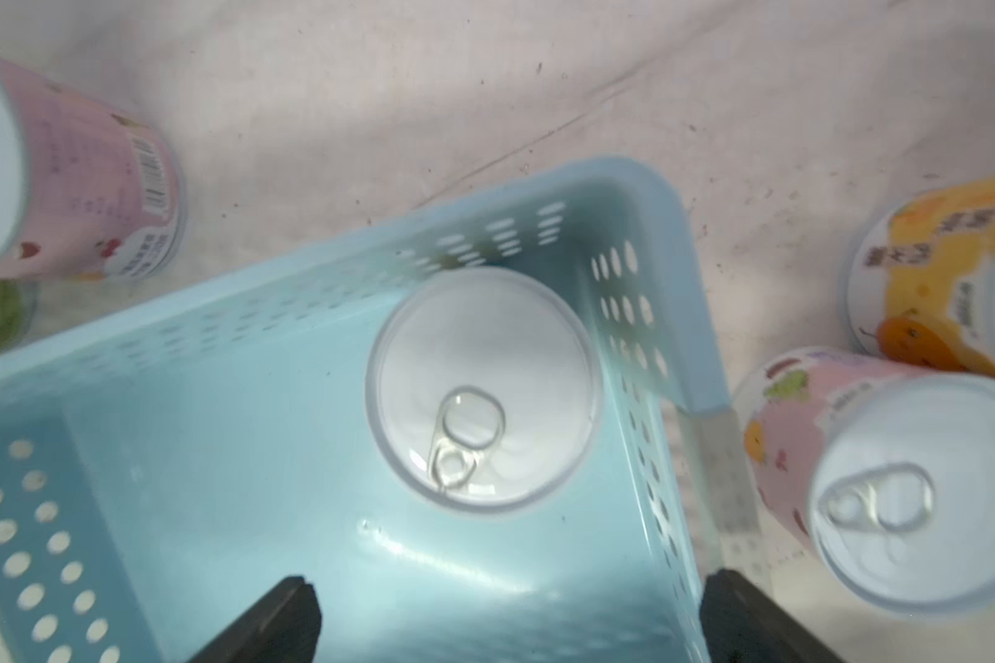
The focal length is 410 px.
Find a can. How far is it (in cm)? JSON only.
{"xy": [913, 472], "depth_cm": 12.9}
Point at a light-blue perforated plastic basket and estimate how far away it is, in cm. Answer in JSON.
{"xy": [184, 474], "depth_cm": 20.9}
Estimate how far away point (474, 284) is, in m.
0.12
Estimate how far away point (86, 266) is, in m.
0.17
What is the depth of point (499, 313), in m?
0.13
